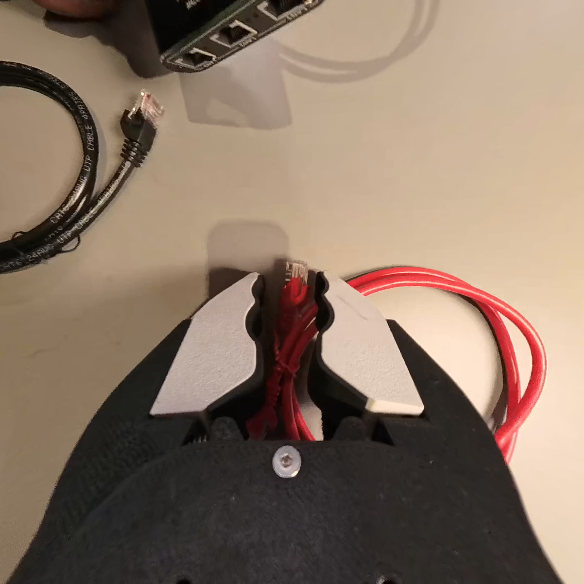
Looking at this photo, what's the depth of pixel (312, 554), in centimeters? Approximately 3.9 cm.
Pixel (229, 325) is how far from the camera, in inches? Estimated at 3.6 in.
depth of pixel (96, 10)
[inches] Around 5.5 in.
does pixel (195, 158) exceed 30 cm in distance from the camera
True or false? false
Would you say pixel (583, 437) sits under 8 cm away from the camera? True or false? false
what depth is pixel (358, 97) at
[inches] That's 6.1 in.
